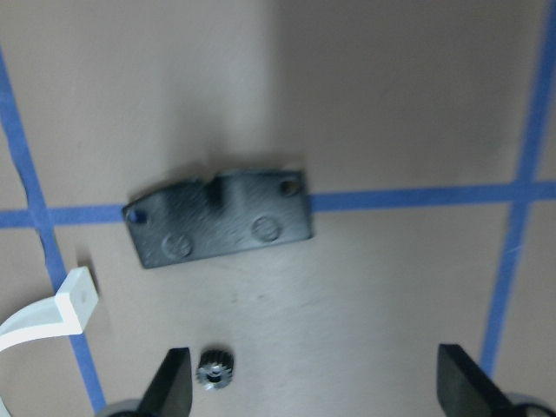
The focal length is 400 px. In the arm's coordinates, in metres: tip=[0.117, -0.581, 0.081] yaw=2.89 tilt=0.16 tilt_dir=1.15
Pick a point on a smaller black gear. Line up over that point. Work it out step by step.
Smaller black gear: pixel (215, 369)
Going straight down, the gripper lands at: (305, 269)
Gap right in the picture ≈ -0.060 m
Gap up in the picture ≈ -0.071 m
Picture right, in the arm's axes = (cos(yaw), sin(yaw)) = (cos(2.89), sin(2.89)) = (-0.969, 0.249)
Picture up, in the arm's axes = (-sin(yaw), cos(yaw)) = (-0.249, -0.969)
Move = gap right × picture right + gap up × picture up = -0.060 × (-0.969, 0.249) + (-0.071) × (-0.249, -0.969) = (0.076, 0.054) m
Goal = tip + move = (0.117, -0.581) + (0.076, 0.054) = (0.193, -0.527) m
Length of the move = √(0.076² + 0.054²) = 0.093 m
Lined up already (within 0.02 m)? 0.093 ≥ 0.02, so no
